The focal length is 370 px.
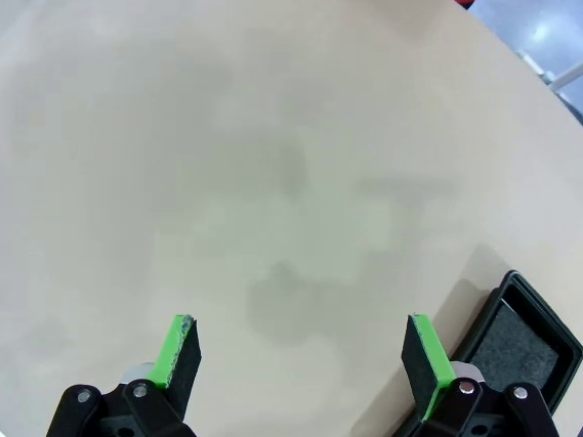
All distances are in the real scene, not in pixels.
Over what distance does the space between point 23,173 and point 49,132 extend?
40 mm

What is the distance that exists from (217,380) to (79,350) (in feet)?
0.349

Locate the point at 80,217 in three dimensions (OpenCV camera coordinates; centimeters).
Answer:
(-15.6, -0.1, 24.2)

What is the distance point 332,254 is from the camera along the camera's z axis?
10.29 inches

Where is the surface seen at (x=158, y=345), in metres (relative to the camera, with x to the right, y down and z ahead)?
(-0.094, 0.090, 0.239)

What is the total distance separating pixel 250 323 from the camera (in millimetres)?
248

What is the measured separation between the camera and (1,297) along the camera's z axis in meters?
0.225

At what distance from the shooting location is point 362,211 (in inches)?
10.56

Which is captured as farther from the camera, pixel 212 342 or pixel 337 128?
pixel 337 128

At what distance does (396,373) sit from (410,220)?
0.385ft

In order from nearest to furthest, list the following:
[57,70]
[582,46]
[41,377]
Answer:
1. [41,377]
2. [57,70]
3. [582,46]

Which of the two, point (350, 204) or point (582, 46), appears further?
point (582, 46)

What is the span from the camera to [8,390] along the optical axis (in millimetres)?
214

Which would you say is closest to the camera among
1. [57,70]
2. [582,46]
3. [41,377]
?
[41,377]

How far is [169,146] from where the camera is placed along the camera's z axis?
0.257 m

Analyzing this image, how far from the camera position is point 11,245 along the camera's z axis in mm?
231

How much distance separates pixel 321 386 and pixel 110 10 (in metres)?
0.358

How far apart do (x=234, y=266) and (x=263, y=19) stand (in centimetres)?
20.4

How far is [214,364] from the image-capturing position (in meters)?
0.241

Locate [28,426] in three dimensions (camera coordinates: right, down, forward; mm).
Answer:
(-217, 172, 212)

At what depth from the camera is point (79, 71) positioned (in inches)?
10.06

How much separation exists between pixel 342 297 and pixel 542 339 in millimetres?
192
